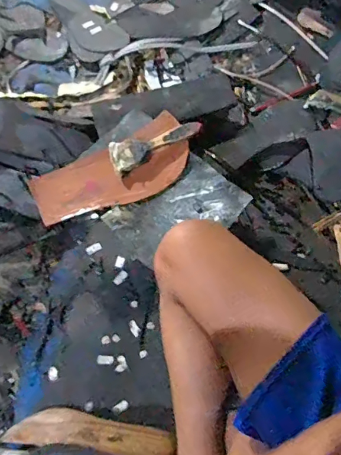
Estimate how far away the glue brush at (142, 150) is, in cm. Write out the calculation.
Edges: (114, 171), (200, 123)
True span parallel to the image plane ~ 15.6 cm
Span in pixels = sqrt((200 - 114)**2 + (171 - 123)**2) = 98 px
Focal length ~ 440 px
Depth = focal length * true span / span in pixels = 440 * 15.6 / 98 = 70.0 cm
